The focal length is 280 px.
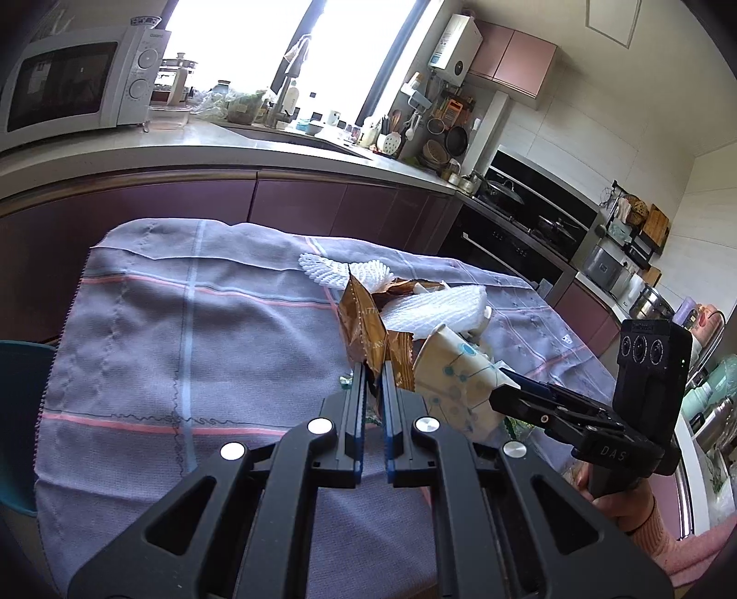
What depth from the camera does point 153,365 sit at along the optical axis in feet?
0.532

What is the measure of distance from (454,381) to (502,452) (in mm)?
116

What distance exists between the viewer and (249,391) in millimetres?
193

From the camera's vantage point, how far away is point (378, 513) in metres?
0.150

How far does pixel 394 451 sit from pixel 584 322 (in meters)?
1.771

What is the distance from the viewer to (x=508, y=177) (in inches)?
69.04

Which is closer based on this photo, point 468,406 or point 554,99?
point 468,406

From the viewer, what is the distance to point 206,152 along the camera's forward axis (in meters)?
0.428

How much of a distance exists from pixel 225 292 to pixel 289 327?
75mm

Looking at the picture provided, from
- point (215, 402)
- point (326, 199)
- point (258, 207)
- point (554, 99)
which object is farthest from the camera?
point (554, 99)

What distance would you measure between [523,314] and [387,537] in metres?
0.536

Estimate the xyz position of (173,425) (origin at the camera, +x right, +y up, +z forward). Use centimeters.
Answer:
(-12.9, -8.3, 13.7)

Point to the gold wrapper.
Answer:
[360,323]

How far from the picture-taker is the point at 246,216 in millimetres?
615

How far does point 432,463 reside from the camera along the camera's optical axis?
0.222 ft

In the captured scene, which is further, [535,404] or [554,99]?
[554,99]

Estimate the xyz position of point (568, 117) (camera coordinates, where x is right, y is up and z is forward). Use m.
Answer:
(1.515, 1.386, 1.447)

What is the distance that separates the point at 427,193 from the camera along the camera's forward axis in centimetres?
134.4
